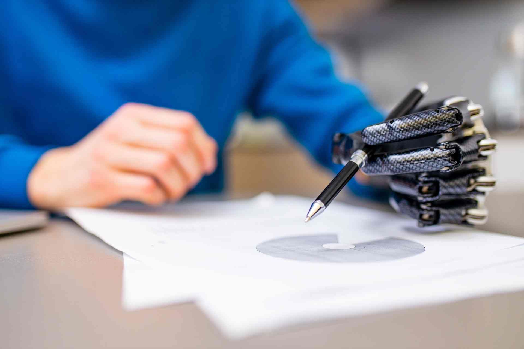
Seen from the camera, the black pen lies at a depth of 47 centimetres.
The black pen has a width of 1 centimetre.
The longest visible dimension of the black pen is 13 centimetres.
